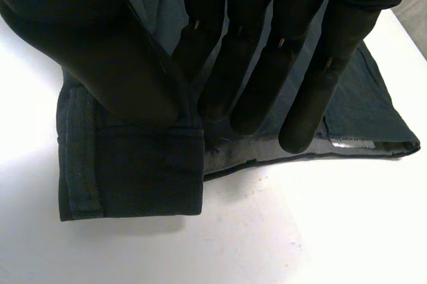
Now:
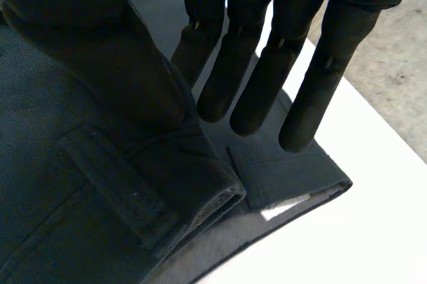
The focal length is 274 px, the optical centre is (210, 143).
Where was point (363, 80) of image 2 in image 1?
out of view
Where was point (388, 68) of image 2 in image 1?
out of view
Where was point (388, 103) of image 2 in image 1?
out of view
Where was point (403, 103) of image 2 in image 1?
out of view
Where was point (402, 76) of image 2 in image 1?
out of view
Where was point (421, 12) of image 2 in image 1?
out of view
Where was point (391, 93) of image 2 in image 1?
out of view
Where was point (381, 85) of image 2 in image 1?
out of view
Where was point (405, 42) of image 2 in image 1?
out of view
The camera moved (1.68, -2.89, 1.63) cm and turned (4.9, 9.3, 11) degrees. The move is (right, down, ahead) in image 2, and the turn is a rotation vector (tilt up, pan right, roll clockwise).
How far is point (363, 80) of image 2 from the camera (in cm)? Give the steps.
Match in image 1: out of view, so can't triangulate
Depth: about 58.1 cm
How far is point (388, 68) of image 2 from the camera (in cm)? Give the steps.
Match in image 1: out of view, so can't triangulate
Depth: about 54.4 cm
